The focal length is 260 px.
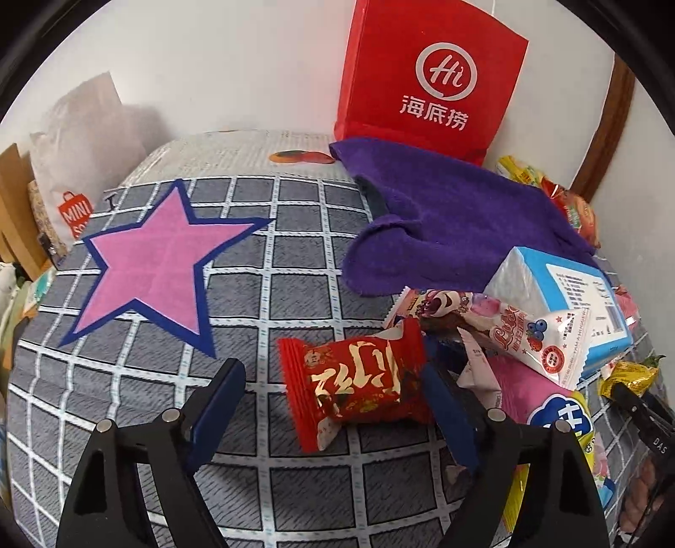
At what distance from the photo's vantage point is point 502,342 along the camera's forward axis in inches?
4.35

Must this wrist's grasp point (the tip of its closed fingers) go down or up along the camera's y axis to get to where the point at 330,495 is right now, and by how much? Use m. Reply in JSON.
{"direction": "down", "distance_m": 0.058}

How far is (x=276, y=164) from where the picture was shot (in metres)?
0.272

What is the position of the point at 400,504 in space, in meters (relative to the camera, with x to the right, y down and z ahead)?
(0.032, 0.102, 0.091)

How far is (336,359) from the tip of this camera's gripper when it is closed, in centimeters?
2.3

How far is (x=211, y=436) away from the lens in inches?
2.75

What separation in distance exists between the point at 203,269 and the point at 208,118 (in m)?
0.341

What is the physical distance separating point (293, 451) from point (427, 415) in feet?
0.212

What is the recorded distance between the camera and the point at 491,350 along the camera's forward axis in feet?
0.388

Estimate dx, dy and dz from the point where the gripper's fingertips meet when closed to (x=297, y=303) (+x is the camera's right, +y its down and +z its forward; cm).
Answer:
(-2.1, -2.9, 2.5)

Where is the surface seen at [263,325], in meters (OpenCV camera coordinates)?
(-0.040, 0.018, 0.143)

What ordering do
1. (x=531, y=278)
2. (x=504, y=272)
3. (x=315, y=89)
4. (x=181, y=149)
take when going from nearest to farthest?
(x=531, y=278), (x=504, y=272), (x=181, y=149), (x=315, y=89)

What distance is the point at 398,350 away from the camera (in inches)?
4.34

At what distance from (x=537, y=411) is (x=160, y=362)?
19.4 cm

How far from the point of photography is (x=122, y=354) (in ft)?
0.366

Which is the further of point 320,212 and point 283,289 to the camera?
point 320,212

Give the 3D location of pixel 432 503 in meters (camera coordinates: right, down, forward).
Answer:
(0.049, 0.106, 0.091)

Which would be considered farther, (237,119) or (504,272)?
(237,119)

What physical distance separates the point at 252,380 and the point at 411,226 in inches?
4.96

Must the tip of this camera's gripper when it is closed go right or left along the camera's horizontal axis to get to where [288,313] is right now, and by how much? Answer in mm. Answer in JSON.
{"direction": "left", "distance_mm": 26}

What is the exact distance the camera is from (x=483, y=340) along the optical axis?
0.119m

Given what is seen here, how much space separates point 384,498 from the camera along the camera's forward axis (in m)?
0.093

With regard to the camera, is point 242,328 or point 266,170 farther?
point 266,170

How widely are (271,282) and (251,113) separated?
34.6 centimetres

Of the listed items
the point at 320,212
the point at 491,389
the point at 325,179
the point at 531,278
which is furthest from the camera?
the point at 325,179

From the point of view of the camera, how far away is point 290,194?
224mm

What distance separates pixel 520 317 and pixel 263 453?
5.67 inches
